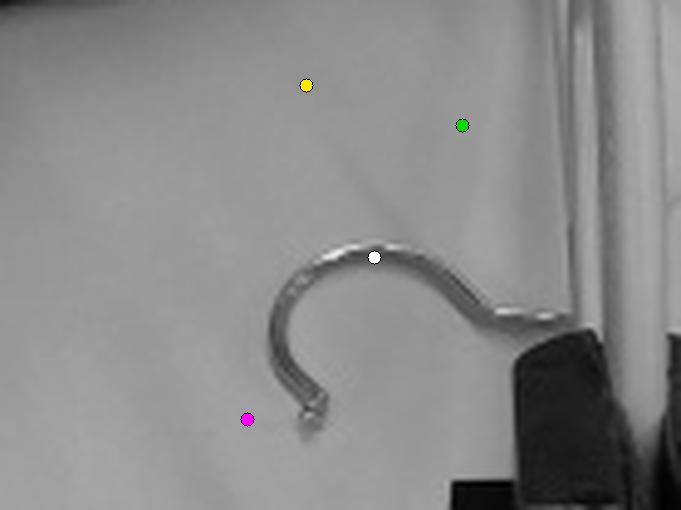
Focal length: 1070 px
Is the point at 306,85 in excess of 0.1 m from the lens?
yes
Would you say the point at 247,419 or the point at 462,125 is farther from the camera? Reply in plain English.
The point at 462,125, by depth.
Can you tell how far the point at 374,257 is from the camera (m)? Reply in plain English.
It's about 0.265 m away.
